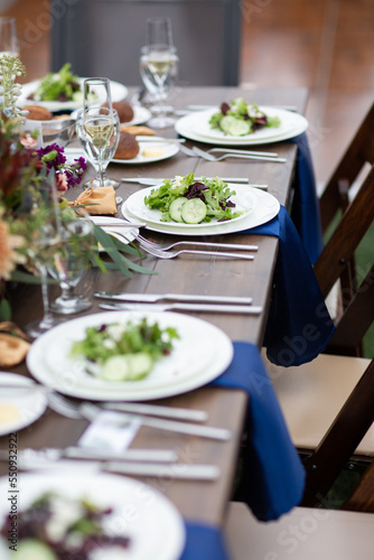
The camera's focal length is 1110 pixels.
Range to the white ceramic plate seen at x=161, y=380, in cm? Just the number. 138
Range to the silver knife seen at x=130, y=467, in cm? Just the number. 129
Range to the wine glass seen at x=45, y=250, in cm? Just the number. 147
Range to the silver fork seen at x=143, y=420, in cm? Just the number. 135
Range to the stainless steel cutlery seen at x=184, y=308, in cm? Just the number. 161
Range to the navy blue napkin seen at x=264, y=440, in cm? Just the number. 149
